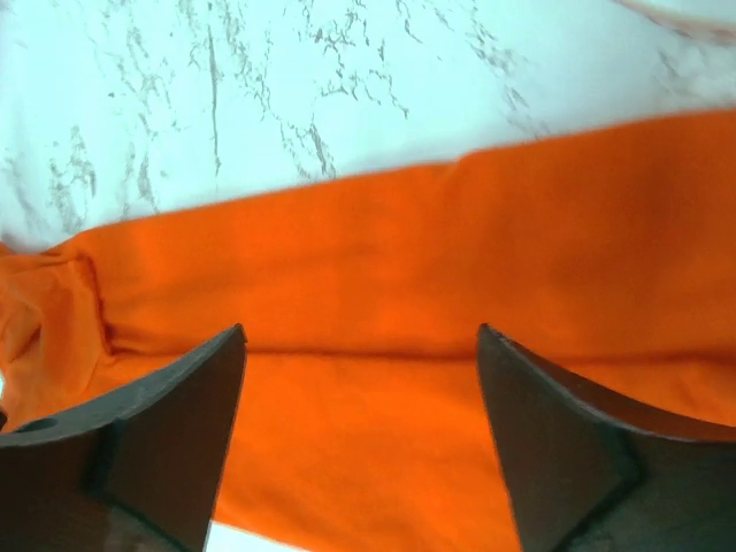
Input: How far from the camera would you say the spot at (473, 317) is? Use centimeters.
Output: 19.9 centimeters
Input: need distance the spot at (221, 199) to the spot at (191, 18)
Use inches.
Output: 4.5 inches
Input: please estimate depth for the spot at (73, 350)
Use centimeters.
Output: 33.9 centimeters
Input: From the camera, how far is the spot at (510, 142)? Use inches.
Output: 7.6 inches
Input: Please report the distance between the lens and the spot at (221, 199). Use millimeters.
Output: 278 millimeters
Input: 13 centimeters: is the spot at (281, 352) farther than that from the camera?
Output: yes
